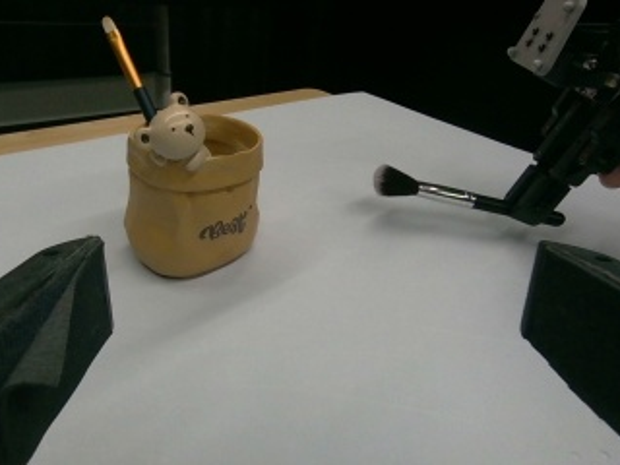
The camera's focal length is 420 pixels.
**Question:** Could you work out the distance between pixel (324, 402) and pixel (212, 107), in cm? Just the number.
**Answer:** 46.7

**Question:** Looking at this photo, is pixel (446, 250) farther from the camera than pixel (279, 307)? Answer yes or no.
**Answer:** yes

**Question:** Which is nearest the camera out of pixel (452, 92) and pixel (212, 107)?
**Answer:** pixel (212, 107)

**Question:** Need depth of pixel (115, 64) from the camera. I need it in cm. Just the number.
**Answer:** 155.1

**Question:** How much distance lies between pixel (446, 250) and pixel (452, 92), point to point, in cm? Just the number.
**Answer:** 93.6

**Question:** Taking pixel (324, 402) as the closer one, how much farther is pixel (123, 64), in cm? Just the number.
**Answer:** 3.8

